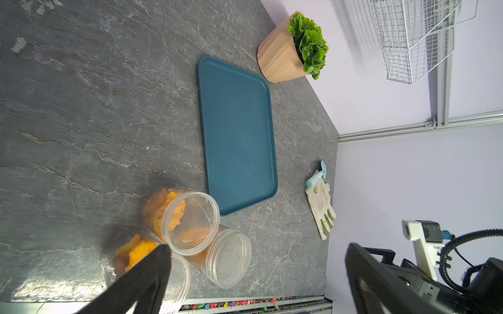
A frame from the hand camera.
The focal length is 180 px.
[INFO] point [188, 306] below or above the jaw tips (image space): below
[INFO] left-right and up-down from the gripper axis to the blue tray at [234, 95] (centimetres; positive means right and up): [-4.3, 1.9]
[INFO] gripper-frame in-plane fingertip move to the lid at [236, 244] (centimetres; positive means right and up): [-2.3, -12.1]
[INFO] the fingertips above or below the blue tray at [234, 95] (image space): below
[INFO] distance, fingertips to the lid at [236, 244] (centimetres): 15.8
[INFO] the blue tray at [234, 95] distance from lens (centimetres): 40.7
